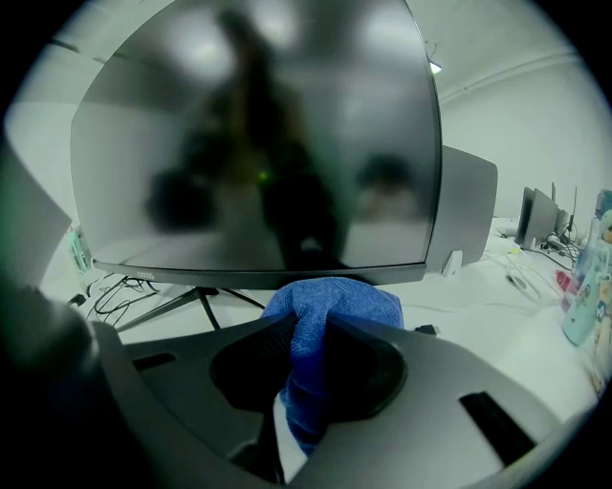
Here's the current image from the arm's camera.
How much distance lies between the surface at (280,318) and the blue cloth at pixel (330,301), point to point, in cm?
3.6

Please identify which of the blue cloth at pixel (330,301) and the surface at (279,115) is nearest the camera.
surface at (279,115)

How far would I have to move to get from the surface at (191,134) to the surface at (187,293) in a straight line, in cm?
25.4

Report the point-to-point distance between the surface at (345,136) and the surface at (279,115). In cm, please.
4.0

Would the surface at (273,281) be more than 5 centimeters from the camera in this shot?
Yep

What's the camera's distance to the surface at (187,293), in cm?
20.5

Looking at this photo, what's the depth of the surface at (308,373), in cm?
8.2

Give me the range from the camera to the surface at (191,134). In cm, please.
6.7

